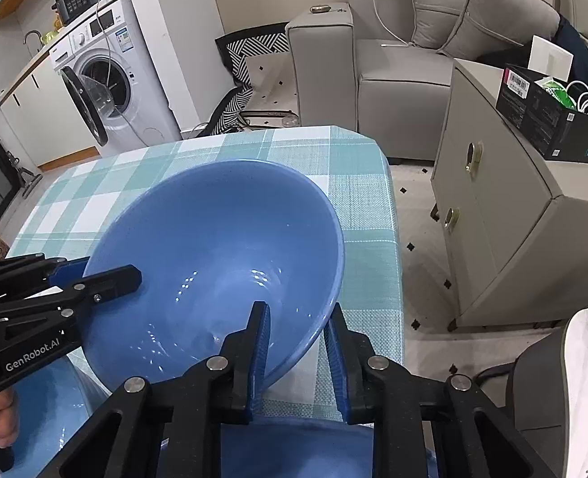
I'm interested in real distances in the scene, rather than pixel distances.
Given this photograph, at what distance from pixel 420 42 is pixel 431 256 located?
91.1cm

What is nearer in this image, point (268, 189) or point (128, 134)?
point (268, 189)

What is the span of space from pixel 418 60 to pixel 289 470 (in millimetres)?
1090

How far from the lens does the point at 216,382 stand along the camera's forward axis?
69 millimetres

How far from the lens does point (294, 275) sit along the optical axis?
17.6 cm

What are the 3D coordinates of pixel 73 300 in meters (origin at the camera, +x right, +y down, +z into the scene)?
(-0.114, 0.031, 0.105)

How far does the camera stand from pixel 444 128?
1.829 feet

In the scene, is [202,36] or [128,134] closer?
[202,36]

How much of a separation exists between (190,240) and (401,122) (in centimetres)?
79.4

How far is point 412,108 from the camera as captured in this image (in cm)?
70.9

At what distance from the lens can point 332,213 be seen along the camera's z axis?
14.3cm

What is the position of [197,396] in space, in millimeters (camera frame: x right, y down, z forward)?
(-26, 41, 61)

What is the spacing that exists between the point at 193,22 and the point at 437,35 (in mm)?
1082

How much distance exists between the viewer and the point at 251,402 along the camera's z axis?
0.066 m

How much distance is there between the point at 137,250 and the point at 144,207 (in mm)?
32

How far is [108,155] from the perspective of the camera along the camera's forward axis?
1.318m

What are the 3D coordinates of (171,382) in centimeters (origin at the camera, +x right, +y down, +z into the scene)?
(-3.8, 4.4, 7.0)

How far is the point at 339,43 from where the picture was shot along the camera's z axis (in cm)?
60.1

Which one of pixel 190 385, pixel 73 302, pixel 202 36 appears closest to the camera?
pixel 190 385

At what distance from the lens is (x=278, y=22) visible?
1.151 metres

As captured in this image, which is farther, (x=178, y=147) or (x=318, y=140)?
(x=178, y=147)

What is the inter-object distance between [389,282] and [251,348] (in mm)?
154

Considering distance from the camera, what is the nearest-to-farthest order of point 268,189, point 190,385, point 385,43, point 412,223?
1. point 190,385
2. point 268,189
3. point 412,223
4. point 385,43
